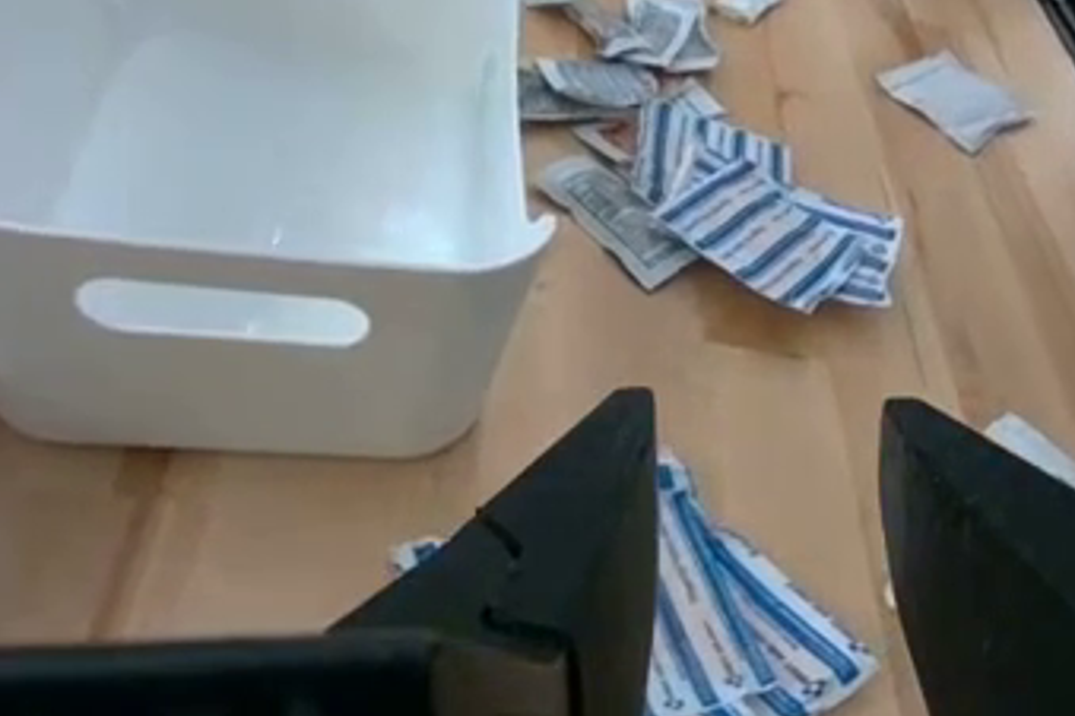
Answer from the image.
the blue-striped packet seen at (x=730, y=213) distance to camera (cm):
36.5
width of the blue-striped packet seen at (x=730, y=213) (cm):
6.5
